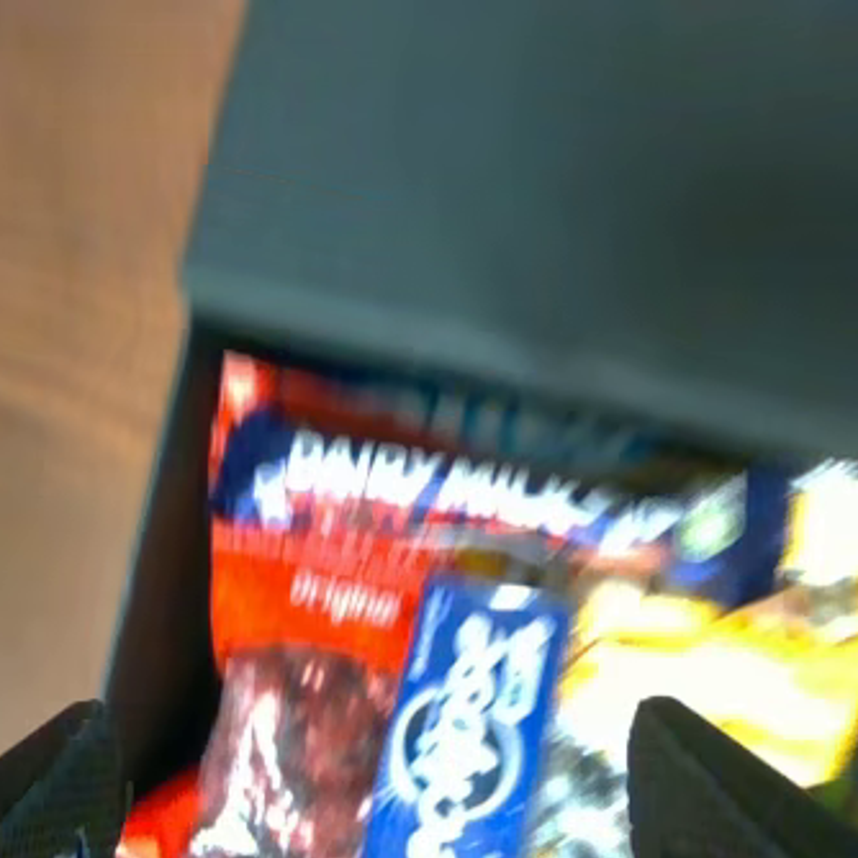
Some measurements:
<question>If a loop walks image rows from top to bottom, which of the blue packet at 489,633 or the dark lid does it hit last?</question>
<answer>the blue packet</answer>
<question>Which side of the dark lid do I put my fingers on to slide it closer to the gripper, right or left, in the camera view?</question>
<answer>right</answer>
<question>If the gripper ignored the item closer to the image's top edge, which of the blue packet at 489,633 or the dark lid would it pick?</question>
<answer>the blue packet</answer>
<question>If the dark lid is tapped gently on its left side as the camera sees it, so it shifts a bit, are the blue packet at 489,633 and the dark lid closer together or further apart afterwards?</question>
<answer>further apart</answer>
